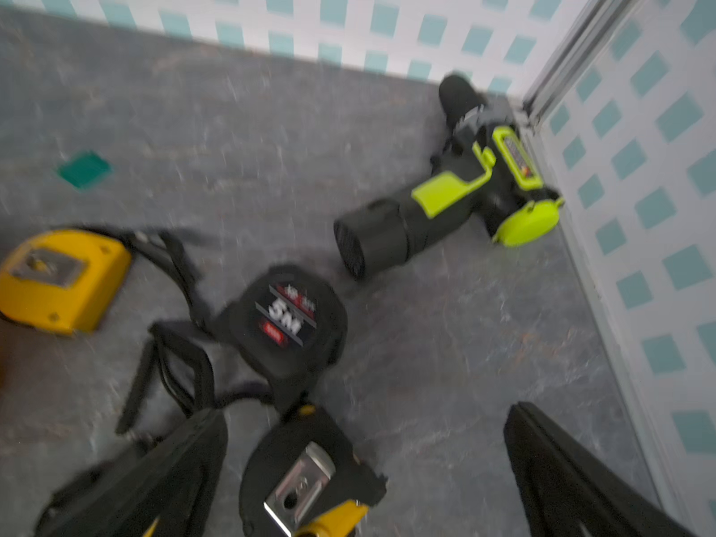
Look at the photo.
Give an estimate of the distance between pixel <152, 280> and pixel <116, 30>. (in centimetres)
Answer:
29.1 centimetres
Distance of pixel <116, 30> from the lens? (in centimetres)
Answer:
32.3 centimetres
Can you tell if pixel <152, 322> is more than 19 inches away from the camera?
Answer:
No
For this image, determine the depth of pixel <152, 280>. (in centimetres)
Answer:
21.8 centimetres
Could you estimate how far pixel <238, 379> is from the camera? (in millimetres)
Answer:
199 millimetres
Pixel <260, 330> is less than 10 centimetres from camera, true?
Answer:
No
